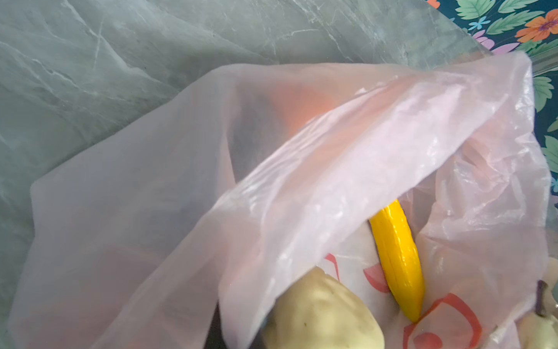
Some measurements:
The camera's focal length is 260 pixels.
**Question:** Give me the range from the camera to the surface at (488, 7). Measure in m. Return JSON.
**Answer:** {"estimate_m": 0.529}

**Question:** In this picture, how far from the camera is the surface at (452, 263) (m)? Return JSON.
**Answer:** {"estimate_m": 0.247}

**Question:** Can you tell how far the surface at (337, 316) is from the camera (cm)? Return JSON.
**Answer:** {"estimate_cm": 13.2}

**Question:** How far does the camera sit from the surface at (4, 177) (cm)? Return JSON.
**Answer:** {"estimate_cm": 10.9}

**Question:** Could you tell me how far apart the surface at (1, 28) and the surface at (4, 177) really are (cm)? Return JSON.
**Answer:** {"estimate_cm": 7.8}

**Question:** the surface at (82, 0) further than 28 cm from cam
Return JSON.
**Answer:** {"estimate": false}

